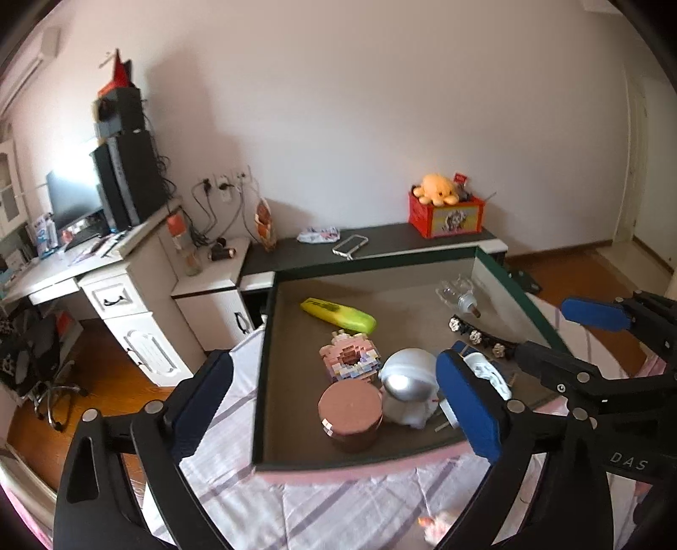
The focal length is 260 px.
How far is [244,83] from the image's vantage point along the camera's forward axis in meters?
0.822

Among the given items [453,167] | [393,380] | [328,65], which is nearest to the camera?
[393,380]

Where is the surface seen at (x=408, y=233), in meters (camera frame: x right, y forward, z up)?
(0.350, 1.153, 0.205)

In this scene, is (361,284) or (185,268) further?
(185,268)

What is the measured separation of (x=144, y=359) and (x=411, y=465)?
1.153 metres

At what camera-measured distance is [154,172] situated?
0.864 metres

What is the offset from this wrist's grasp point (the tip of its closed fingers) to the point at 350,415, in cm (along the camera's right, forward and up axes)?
(1.3, 2.9, -5.8)

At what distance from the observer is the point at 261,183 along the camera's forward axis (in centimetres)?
108.4

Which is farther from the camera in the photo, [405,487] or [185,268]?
[185,268]

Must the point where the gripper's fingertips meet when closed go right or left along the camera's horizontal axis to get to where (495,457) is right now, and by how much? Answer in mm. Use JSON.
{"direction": "right", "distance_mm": 48}

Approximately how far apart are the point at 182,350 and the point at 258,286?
43.7cm

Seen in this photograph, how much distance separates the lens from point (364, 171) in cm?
111.2

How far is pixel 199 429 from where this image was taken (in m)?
0.071

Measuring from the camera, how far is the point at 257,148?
3.257ft

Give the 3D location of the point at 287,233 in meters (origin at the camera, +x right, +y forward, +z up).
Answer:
(-0.211, 1.233, 0.217)

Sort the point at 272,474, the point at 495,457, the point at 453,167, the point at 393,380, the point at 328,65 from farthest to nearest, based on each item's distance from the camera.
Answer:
the point at 453,167, the point at 328,65, the point at 393,380, the point at 272,474, the point at 495,457

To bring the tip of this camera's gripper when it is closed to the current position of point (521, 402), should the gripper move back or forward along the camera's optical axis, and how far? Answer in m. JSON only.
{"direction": "back", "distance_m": 0.067}

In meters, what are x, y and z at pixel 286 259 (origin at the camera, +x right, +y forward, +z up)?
(-0.189, 1.073, 0.080)

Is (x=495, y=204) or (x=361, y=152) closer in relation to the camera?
(x=361, y=152)

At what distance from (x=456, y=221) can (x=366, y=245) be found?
0.434m

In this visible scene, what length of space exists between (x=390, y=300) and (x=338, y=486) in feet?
0.756

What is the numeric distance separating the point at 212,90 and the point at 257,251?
0.780m

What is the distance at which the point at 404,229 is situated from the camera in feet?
3.944

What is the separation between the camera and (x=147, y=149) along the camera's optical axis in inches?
30.93

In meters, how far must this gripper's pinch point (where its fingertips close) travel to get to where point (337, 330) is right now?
0.165

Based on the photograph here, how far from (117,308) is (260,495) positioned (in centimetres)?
92.3

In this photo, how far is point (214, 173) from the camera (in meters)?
1.020
